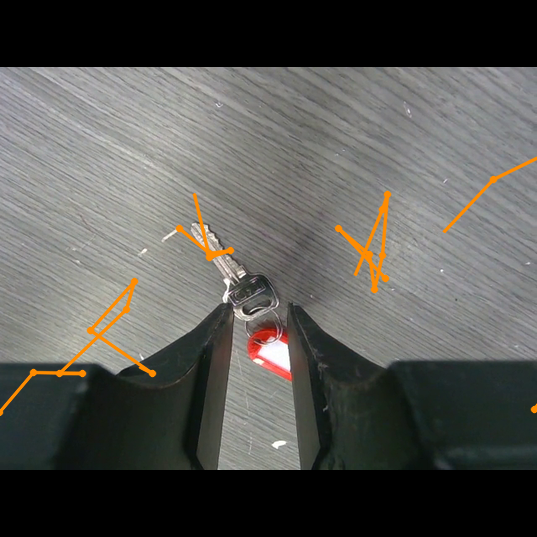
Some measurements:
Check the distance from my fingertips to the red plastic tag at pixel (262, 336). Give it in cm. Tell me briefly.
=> The gap is 1.8 centimeters.
